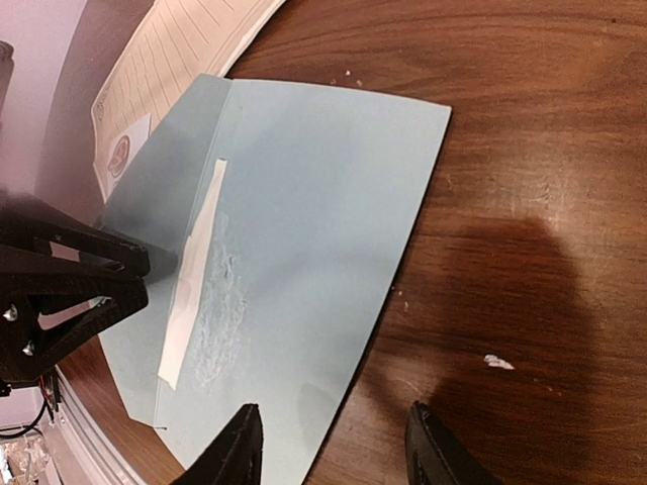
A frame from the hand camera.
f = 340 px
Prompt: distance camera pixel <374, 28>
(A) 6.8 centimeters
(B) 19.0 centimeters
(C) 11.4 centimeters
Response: (C) 11.4 centimeters

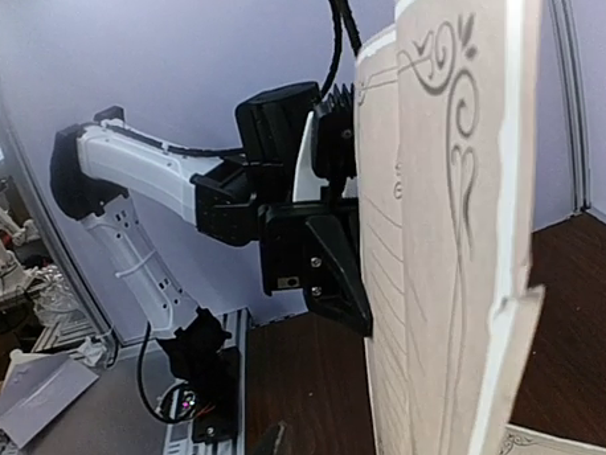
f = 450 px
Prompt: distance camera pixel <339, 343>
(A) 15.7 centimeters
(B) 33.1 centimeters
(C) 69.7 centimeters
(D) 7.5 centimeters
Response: (C) 69.7 centimeters

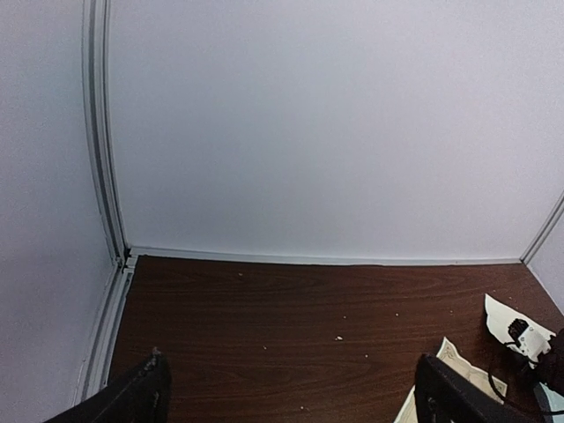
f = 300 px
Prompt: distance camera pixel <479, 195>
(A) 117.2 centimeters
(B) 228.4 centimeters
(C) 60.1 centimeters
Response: (C) 60.1 centimeters

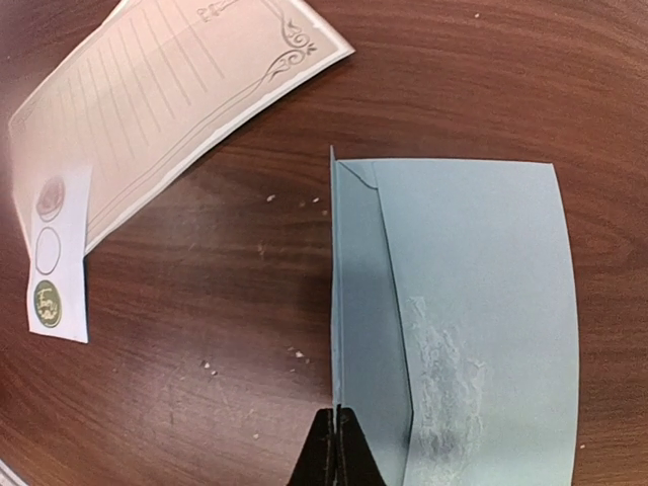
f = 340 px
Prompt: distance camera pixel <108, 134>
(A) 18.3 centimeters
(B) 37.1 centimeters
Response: (A) 18.3 centimeters

